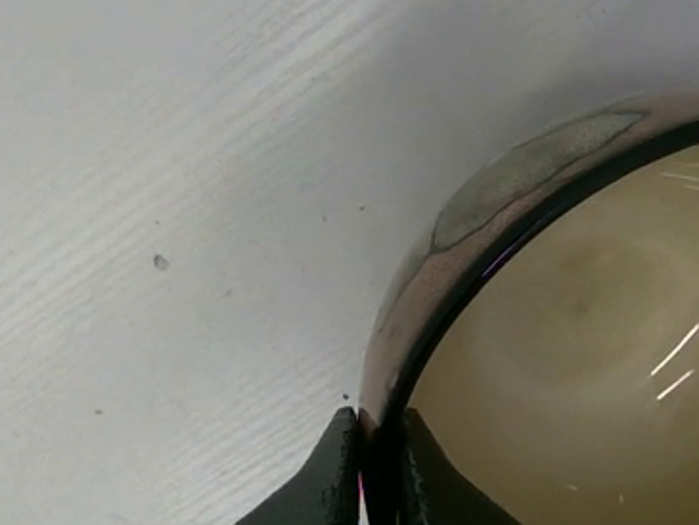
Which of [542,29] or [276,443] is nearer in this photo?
[542,29]

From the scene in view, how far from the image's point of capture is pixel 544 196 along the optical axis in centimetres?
13.1

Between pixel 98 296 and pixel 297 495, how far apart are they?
0.14 metres

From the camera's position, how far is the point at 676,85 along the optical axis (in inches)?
7.30

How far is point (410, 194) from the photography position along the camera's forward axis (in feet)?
0.66

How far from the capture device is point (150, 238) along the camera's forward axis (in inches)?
8.29

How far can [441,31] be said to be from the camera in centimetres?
18.7

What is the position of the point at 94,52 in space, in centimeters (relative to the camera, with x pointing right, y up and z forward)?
(-6.4, 5.2, 19.6)

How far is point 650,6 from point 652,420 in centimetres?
10.4

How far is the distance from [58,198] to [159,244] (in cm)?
2.9

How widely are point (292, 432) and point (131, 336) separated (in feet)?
0.18

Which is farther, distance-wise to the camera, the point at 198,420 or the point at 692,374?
the point at 198,420

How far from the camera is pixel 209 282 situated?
0.21 m

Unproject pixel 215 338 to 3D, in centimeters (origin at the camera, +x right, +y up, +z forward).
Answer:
(-3.8, -2.2, 21.9)

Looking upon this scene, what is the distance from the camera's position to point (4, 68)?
0.20 meters

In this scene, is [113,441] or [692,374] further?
[113,441]

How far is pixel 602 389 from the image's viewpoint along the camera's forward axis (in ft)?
0.64

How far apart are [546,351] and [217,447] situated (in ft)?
0.34

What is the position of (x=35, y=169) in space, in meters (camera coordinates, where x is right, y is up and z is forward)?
(-0.084, 0.024, 0.207)

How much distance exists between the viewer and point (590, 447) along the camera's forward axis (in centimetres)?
19.3

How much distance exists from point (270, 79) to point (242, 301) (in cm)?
6.1
